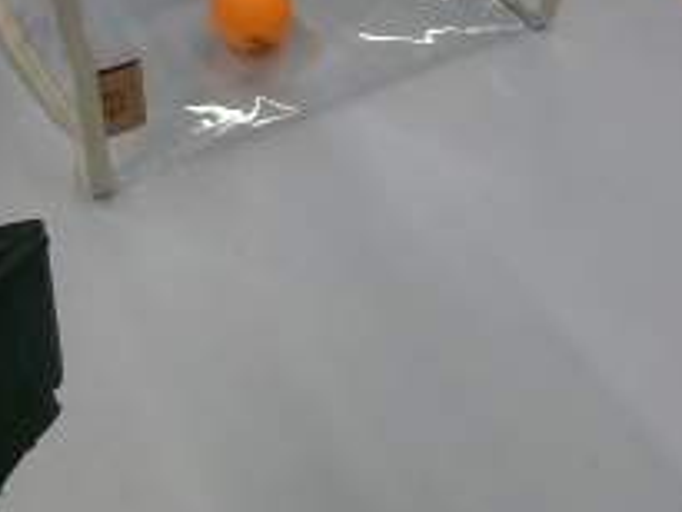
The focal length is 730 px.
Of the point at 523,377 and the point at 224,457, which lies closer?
the point at 224,457

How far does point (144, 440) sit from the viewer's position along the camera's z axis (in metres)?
0.245

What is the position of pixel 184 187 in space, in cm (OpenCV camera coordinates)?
(-6.6, -2.9, 30.4)

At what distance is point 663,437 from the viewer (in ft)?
0.830

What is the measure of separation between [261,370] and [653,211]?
0.180m

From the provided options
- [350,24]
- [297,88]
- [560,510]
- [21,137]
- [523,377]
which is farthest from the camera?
[350,24]

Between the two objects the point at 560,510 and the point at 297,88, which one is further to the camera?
the point at 297,88

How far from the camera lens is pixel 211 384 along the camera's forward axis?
0.841 ft

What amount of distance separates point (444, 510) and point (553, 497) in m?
0.037

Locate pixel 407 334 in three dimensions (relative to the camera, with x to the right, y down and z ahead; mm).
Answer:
(25, 29, 271)

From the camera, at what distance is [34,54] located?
33.9 cm

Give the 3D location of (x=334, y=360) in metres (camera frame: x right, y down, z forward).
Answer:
(-0.002, 0.037, 0.264)

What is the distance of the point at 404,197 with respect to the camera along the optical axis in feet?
1.007

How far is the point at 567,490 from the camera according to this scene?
9.52 inches

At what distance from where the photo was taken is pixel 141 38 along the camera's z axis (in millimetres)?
356

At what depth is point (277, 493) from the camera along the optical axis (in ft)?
0.778

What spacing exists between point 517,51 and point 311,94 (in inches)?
4.38

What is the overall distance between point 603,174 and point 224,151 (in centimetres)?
16.8

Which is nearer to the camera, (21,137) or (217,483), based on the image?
(217,483)

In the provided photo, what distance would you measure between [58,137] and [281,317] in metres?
0.135

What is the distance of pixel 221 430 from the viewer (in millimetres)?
248

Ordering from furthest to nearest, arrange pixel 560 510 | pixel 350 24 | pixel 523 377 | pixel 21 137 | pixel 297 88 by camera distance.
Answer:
pixel 350 24
pixel 297 88
pixel 21 137
pixel 523 377
pixel 560 510

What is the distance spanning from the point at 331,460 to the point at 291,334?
4.8cm
